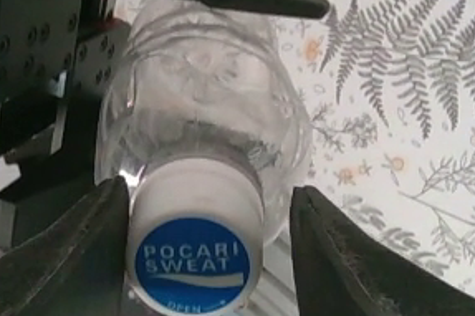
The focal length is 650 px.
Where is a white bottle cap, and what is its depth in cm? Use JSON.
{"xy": [197, 225], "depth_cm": 12.6}
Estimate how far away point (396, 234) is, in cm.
43.1
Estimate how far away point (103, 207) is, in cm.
12.4
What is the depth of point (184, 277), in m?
0.129
